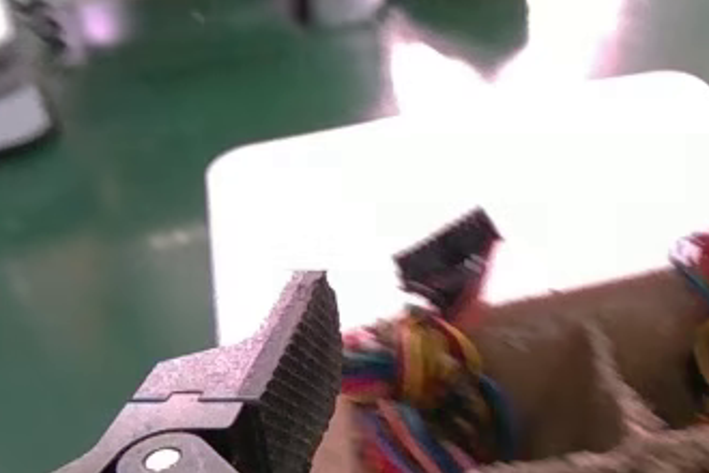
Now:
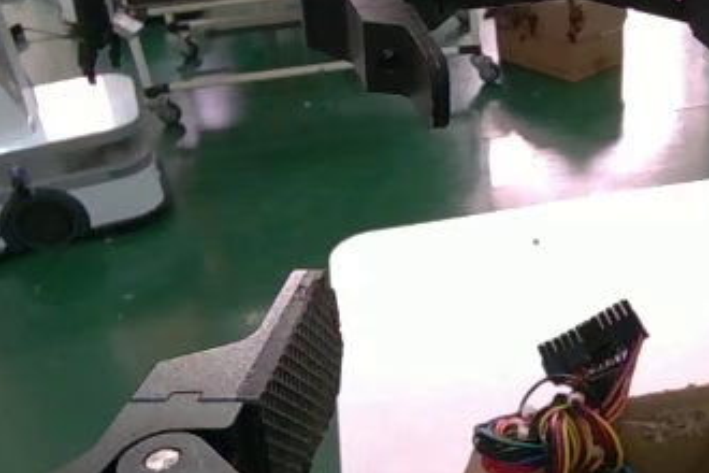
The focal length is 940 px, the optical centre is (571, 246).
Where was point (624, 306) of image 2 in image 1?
[479, 212]
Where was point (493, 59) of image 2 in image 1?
out of view
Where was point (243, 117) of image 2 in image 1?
[133, 32]
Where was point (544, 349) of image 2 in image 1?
[401, 258]
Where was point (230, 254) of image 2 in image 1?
[123, 177]
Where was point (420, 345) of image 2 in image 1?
[306, 261]
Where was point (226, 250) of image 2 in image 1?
[118, 173]
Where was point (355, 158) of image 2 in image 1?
[252, 72]
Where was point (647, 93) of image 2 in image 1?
out of view
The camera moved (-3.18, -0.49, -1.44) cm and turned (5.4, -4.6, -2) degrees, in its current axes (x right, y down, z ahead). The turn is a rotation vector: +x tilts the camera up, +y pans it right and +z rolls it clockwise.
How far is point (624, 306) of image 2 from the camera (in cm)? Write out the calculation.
Same point in image 1: (479, 212)
Lens distortion: small
With the camera's turn undone = (479, 212) rotated by (-5.4, 4.6, 2) degrees = (554, 299)
Disparity in x = 554 − 624 = -70 px
Pixels from centre = 554 − 571 = -17 px
Depth = (focal length × move right − pixels from centre × move ahead) ÷ disparity = (940 × (-3.18) − (-17) × (-1.44)) ÷ (-70) = (-2989.2 − 24.48) ÷ (-70) = -3013.68 ÷ (-70) = 43.1 cm
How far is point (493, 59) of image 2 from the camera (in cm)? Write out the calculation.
Same point in image 1: out of view, so can't triangulate
Estimated depth ≈ 298.4 cm
